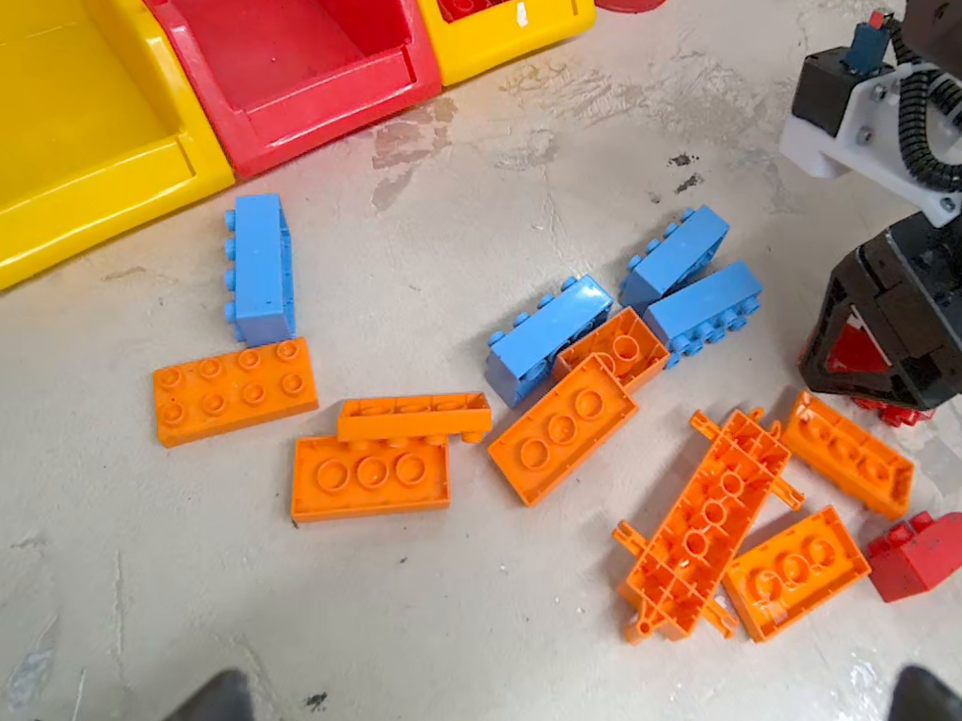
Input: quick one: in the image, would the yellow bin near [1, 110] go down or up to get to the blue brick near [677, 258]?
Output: down
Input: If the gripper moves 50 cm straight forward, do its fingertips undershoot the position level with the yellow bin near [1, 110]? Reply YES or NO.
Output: NO
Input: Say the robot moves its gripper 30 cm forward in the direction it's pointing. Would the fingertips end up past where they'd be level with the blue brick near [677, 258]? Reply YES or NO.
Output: YES
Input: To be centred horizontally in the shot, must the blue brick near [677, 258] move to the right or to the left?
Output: left
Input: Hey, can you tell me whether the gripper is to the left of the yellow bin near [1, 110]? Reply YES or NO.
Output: NO
